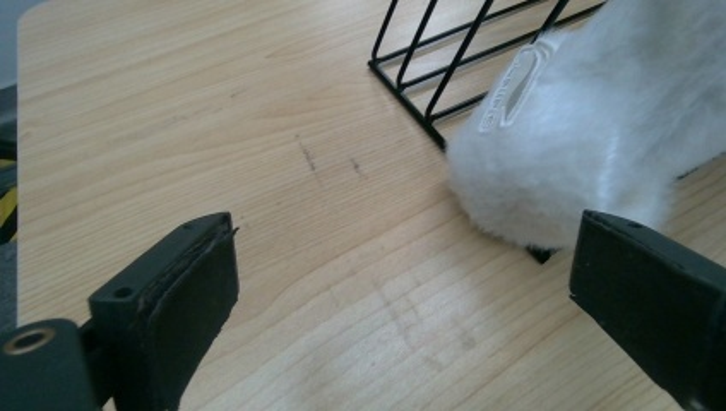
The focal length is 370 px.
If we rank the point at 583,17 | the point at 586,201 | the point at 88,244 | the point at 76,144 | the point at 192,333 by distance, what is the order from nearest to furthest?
1. the point at 192,333
2. the point at 586,201
3. the point at 88,244
4. the point at 76,144
5. the point at 583,17

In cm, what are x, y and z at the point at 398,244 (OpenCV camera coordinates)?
(1.6, 1.8, 17.5)

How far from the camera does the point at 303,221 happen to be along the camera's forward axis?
184mm

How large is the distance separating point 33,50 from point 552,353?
388 mm

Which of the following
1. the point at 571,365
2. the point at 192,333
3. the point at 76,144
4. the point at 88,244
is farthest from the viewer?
the point at 76,144

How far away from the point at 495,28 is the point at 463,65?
47mm

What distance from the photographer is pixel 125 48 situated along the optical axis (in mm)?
270

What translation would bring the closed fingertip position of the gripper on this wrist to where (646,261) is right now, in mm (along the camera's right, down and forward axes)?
(45, 3, -42)

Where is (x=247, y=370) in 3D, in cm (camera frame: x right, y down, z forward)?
(-4.7, 6.7, 15.0)

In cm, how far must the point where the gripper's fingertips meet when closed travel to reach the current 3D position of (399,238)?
6.4

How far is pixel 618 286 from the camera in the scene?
7.8 centimetres

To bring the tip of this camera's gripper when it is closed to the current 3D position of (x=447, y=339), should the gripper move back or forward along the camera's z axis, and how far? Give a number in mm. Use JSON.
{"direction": "forward", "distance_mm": 38}

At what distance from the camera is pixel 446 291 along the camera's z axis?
0.161m

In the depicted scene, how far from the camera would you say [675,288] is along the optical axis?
0.066m

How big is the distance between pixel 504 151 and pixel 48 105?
0.924 feet

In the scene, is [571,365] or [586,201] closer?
[586,201]

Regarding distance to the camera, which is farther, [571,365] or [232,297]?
[571,365]

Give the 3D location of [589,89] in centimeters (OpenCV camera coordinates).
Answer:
(7.8, -4.0, 12.7)

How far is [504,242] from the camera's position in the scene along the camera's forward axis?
172 millimetres

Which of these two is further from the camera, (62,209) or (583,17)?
(583,17)

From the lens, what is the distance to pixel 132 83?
0.816ft

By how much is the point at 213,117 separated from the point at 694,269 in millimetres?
230

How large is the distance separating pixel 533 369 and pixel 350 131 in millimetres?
147

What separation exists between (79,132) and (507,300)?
259 millimetres

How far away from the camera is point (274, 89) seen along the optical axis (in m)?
0.236

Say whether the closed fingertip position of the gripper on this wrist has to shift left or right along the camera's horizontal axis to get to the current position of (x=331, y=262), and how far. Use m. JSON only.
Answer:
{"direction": "left", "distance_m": 0.024}

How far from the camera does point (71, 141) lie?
0.731ft
